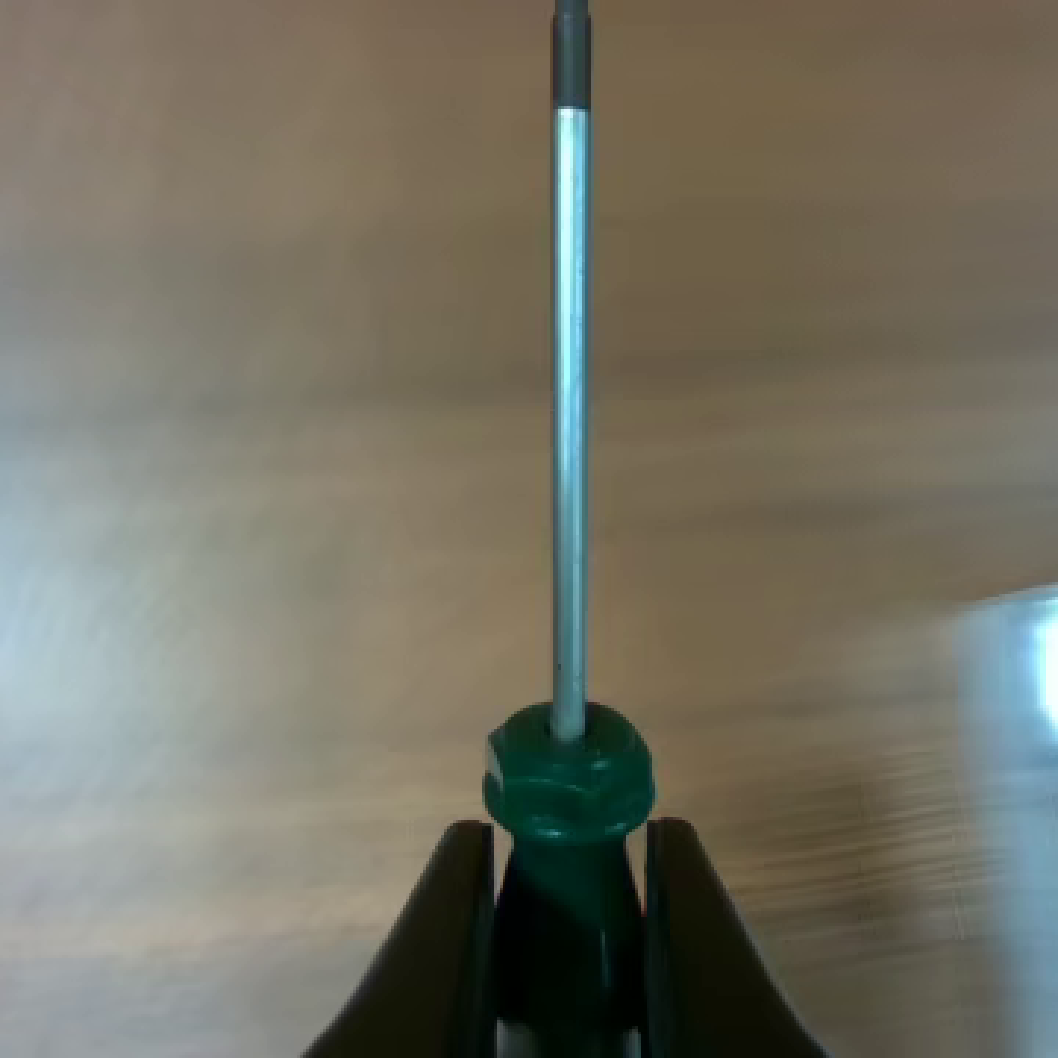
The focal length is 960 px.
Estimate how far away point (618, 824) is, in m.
0.080
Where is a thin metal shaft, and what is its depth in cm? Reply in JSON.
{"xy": [571, 116], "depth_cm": 7.1}
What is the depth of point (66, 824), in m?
0.227
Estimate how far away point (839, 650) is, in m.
0.265
